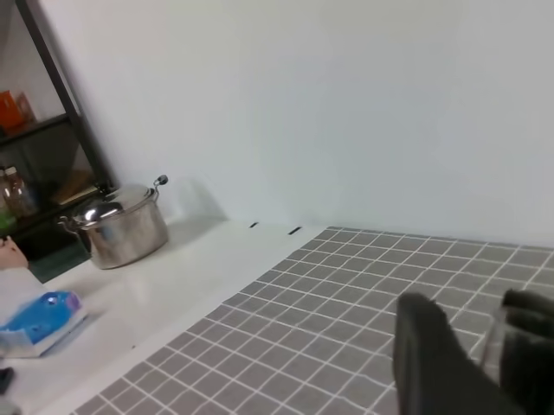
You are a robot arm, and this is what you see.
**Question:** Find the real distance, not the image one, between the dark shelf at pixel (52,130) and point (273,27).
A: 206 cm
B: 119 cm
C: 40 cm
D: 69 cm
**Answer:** B

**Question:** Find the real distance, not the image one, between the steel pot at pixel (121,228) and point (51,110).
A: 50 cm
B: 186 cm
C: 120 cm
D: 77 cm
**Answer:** D

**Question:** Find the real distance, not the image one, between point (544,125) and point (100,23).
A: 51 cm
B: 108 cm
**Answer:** B

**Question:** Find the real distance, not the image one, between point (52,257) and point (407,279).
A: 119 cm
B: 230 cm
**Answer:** A

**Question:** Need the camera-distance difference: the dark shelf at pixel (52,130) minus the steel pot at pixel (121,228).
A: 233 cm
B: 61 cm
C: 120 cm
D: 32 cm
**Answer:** B

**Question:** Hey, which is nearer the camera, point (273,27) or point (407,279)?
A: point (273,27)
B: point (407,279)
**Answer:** B

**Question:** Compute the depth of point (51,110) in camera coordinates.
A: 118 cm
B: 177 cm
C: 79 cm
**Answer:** B

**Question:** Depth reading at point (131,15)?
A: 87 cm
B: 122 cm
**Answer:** B

